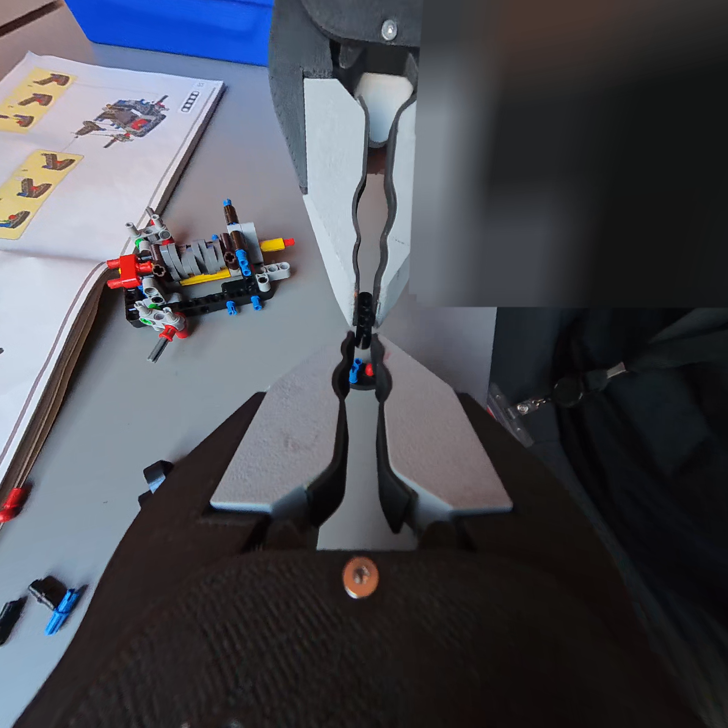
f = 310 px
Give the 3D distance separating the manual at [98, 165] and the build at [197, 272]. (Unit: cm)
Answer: 16.7
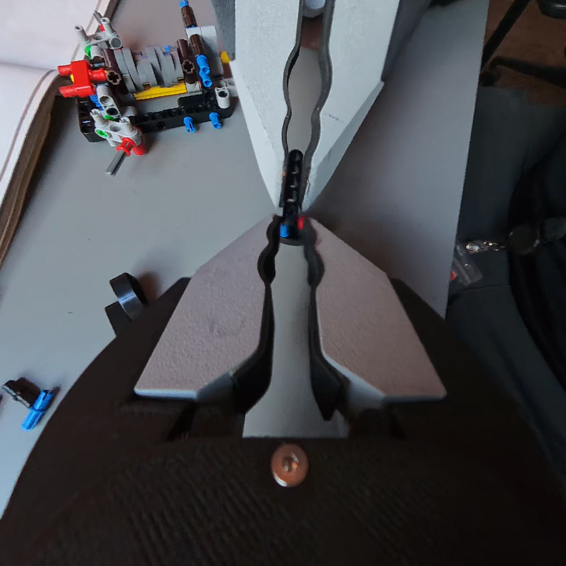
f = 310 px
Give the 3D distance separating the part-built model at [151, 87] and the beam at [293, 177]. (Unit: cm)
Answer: 11.7
